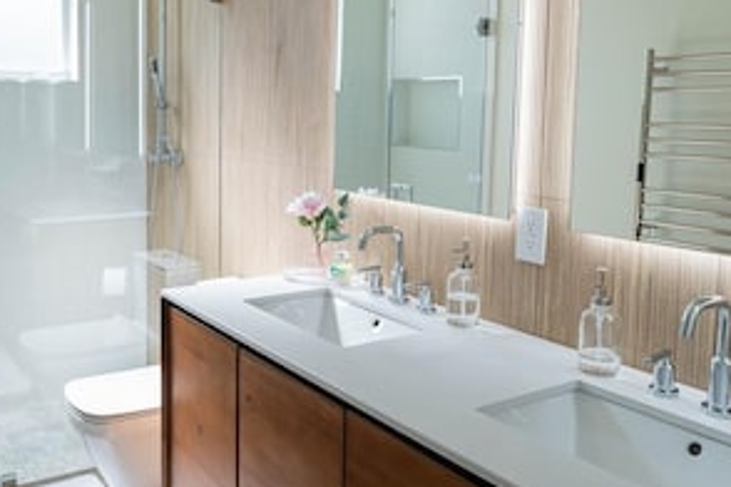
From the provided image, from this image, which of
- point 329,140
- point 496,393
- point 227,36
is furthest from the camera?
point 227,36

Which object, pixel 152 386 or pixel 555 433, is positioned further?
pixel 152 386

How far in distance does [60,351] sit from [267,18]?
1675mm

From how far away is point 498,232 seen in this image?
75.3 inches

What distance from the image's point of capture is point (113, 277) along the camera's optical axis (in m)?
3.31

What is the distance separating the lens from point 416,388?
1495mm

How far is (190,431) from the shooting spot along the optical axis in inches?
83.2

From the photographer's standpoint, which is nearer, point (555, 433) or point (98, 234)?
point (555, 433)

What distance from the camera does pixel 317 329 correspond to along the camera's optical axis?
2.29 meters

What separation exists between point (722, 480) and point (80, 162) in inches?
105

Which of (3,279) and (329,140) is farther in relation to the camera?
(3,279)

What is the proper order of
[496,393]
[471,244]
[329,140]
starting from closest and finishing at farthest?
[496,393]
[471,244]
[329,140]

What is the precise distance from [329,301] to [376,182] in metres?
0.39

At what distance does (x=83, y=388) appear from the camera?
260cm

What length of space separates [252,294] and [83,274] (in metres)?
1.37

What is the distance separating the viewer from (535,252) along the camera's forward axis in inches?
71.5

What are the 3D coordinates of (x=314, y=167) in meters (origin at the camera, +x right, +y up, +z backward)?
(-0.18, 0.26, -2.52)

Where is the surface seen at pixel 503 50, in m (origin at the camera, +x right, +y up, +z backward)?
(0.33, 0.47, -1.86)

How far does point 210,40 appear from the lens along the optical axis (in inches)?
120

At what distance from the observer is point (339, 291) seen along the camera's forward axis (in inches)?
88.8

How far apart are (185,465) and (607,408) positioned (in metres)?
1.21

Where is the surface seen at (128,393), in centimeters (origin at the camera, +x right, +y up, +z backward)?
(-83, -52, -259)

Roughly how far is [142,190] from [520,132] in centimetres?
210
